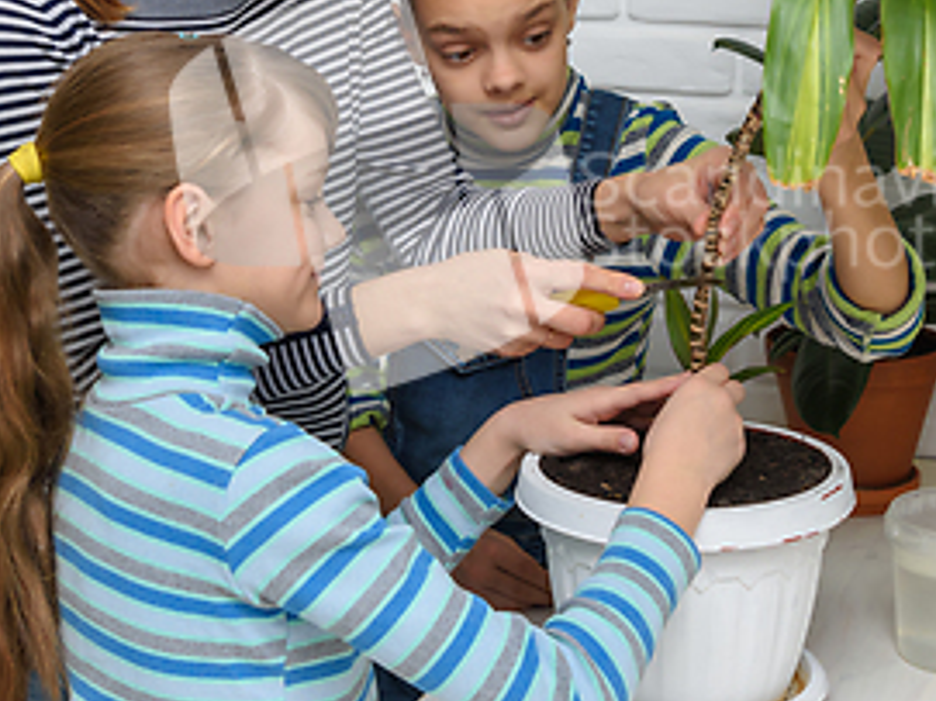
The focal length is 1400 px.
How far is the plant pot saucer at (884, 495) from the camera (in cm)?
143.6
